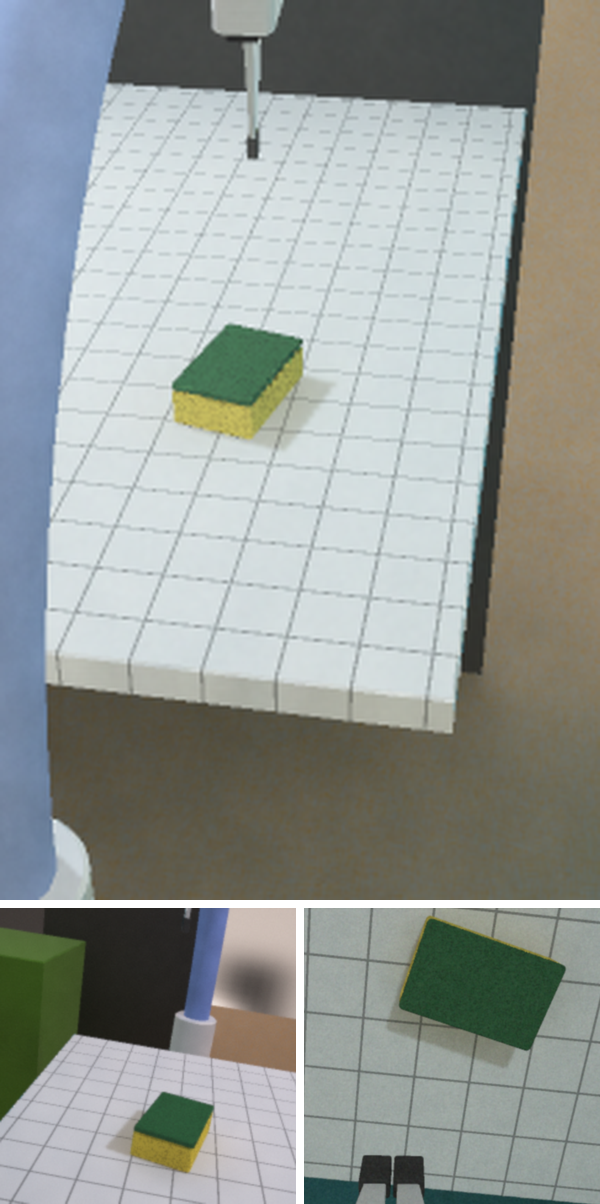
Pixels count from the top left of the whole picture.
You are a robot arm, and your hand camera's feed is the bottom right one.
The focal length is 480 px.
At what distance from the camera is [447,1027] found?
0.401 m

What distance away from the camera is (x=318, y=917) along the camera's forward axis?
1.190 ft

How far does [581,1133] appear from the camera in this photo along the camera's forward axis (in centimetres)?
44.4

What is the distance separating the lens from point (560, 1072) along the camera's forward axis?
422 mm

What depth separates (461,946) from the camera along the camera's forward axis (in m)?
0.343

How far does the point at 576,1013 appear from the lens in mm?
405

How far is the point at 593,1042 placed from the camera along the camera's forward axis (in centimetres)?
41.5

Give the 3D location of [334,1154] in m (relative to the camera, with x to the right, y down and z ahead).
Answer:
(-0.107, 0.090, 0.433)

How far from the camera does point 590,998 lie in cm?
40.2

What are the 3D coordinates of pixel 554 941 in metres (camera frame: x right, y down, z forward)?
(0.079, -0.089, 0.384)

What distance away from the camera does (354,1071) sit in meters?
0.407
